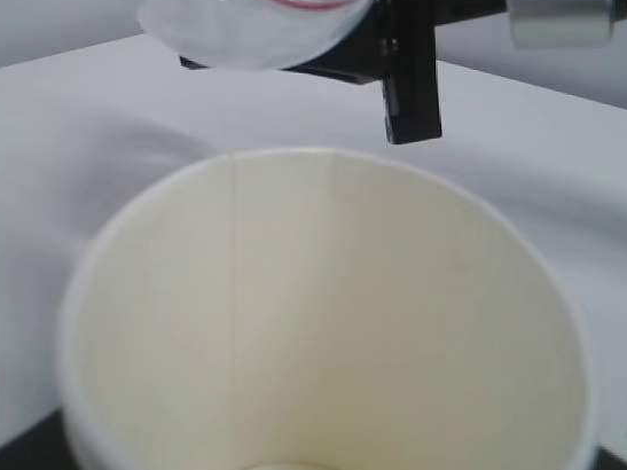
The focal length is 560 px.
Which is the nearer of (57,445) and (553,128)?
(57,445)

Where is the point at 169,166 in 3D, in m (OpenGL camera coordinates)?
(-0.081, 0.038, -0.311)

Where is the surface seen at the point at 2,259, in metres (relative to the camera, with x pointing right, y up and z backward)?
(-0.124, -0.010, -0.224)

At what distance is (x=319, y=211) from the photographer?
11.0cm

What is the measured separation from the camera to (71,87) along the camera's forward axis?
1.282 ft

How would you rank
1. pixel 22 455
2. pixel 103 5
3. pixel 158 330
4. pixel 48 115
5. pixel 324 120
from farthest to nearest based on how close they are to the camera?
pixel 103 5 → pixel 324 120 → pixel 48 115 → pixel 158 330 → pixel 22 455

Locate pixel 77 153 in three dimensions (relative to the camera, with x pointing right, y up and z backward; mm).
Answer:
(-131, 46, -310)

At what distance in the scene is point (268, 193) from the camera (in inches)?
4.16

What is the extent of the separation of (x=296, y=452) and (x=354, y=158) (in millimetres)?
84

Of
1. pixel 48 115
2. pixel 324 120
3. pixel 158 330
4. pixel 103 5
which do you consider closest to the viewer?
pixel 158 330

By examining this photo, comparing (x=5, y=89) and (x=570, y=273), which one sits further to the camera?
(x=5, y=89)

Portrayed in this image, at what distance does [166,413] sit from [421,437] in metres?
0.052

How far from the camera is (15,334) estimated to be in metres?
0.192

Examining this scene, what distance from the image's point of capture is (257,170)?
103 millimetres

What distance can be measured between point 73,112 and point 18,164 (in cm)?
7.6

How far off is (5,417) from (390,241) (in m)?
0.128

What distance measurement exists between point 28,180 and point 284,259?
0.214m

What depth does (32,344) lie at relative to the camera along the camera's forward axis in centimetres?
19.0

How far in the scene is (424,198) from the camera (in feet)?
0.338

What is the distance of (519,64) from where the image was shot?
1.885 feet

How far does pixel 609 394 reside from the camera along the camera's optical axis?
0.211m

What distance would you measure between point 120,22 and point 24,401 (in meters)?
0.441

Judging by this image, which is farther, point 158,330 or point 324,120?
point 324,120
